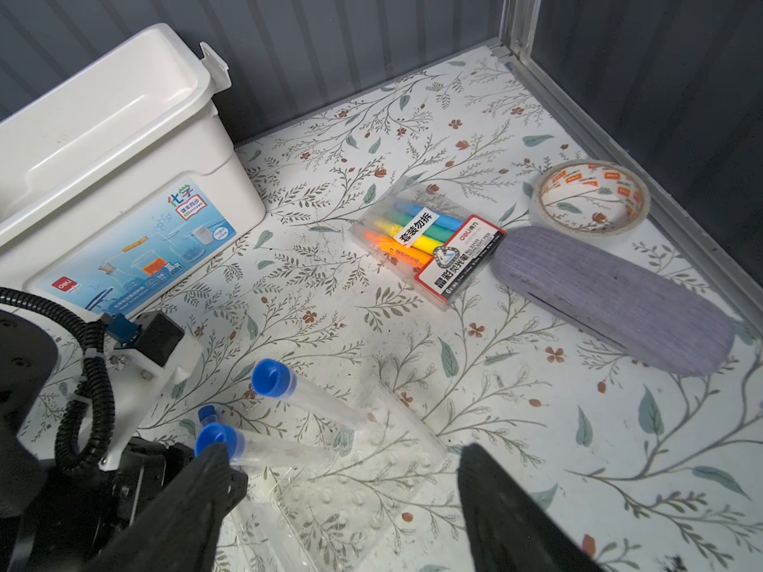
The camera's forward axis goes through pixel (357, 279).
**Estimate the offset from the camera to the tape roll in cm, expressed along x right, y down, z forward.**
[24.8, -7.4, 32.1]

